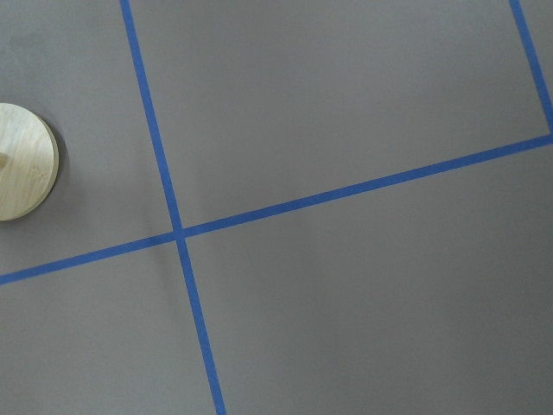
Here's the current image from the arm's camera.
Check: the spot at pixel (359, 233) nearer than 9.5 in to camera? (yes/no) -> no
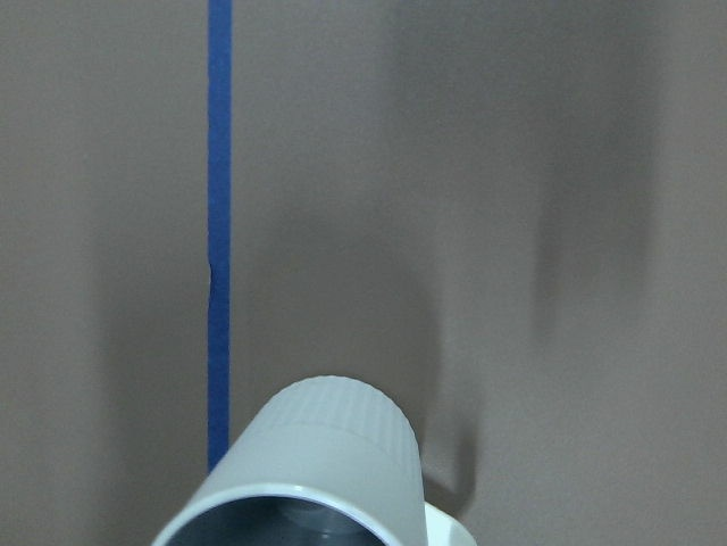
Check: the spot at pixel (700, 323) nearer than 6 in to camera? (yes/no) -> no
